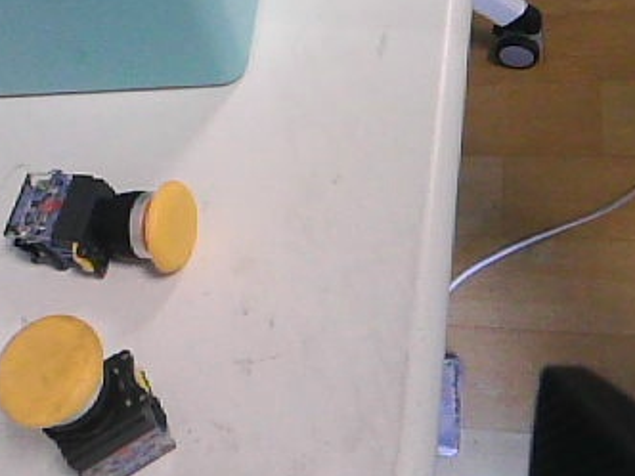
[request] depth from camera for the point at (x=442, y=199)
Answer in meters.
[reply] 0.393 m
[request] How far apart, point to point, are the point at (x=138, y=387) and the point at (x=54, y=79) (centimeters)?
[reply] 17.7 cm
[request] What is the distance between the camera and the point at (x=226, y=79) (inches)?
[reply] 17.1 in
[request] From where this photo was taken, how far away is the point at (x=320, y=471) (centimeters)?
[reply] 35.2 cm
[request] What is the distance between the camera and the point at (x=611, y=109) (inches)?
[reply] 49.4 in
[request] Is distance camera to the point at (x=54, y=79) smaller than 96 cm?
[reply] Yes
